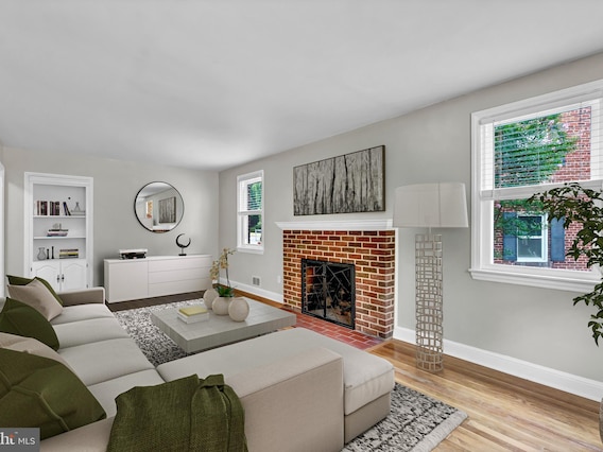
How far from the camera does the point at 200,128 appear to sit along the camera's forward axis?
381 cm

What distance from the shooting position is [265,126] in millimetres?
3730

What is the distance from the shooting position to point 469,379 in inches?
98.2

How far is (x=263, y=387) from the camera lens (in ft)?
4.13

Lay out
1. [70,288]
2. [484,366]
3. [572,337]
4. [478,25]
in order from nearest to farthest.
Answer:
[478,25]
[572,337]
[484,366]
[70,288]

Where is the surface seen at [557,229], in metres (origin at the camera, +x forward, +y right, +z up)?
(2.43, 1.96, -0.03)

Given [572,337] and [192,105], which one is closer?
[572,337]

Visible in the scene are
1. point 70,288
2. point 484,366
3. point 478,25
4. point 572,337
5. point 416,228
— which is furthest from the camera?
point 70,288

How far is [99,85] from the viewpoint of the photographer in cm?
267

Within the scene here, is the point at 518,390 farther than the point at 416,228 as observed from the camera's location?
No

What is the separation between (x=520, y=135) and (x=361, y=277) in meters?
2.02

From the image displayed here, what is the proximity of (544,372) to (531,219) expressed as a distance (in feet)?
3.85

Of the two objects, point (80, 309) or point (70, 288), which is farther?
point (70, 288)

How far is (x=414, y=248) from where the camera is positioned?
3254 mm

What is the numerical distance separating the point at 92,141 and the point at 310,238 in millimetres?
3233

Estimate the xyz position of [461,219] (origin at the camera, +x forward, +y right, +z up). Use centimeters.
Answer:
(250, 126, 5)

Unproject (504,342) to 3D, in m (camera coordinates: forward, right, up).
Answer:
(2.60, 1.66, -0.95)

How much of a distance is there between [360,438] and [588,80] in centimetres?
281

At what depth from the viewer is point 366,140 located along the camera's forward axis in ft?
12.3

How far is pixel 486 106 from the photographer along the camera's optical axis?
8.95ft

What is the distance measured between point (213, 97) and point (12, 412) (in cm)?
259

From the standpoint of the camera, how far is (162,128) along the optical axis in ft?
12.5

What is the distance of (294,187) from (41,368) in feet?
12.7
